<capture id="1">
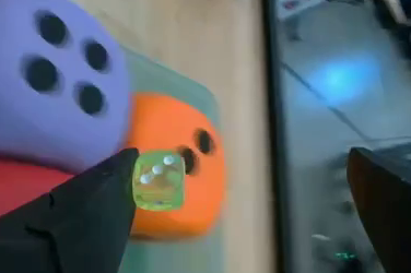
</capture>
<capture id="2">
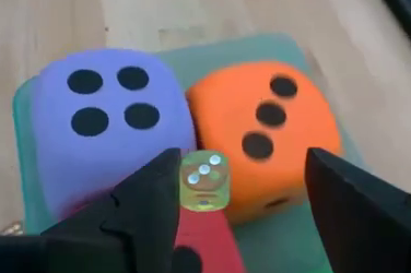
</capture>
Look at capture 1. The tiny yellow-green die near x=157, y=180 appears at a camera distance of 3.9 in.
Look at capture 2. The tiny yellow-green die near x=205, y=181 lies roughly 0.5 in from the fingertips.
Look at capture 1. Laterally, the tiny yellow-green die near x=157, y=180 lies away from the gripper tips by 1.0 in to the left.
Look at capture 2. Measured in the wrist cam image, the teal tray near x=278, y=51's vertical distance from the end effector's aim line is 0.2 in up.
